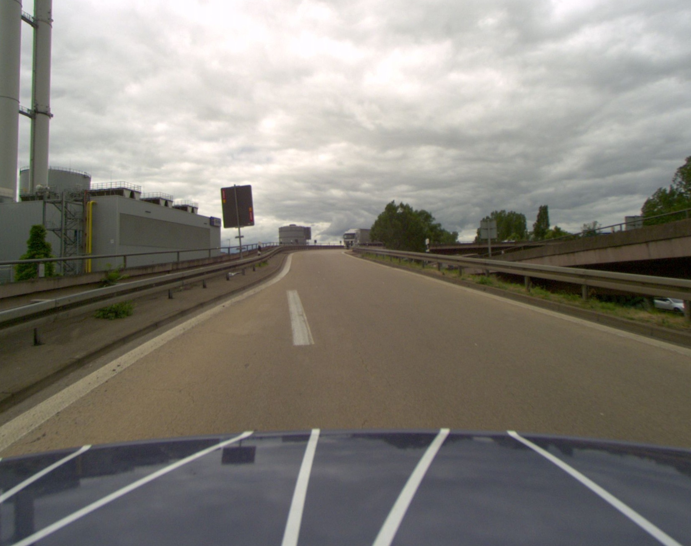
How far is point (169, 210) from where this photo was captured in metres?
70.0

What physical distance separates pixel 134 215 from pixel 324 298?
61.1 metres

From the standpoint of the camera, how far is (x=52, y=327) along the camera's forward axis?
186 inches

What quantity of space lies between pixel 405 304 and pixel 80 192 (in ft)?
232

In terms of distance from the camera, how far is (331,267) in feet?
70.5

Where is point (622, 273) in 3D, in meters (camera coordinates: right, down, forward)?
(14.99, -0.09, 22.25)

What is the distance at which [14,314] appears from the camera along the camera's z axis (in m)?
5.66

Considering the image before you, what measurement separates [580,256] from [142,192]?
66394 millimetres

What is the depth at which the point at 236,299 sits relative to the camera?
34.2 ft

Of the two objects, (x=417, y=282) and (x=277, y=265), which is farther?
(x=277, y=265)

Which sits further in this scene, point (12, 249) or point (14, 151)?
point (14, 151)

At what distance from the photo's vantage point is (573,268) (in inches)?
844

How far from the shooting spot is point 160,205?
6686 centimetres

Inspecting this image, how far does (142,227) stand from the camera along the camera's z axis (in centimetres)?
6230

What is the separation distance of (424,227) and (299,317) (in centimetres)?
3501

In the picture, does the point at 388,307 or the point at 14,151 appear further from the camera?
the point at 14,151

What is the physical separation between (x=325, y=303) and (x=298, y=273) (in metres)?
7.95

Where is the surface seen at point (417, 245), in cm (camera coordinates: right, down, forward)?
(769, -316, 4302)

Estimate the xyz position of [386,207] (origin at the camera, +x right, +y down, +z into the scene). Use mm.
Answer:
(4313, -7255, 41849)

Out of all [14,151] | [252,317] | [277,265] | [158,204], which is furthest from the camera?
[14,151]

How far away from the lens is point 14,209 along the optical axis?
194 feet

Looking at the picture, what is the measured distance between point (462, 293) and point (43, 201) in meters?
71.8

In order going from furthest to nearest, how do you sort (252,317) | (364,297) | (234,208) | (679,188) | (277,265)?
(679,188) → (277,265) → (234,208) → (364,297) → (252,317)
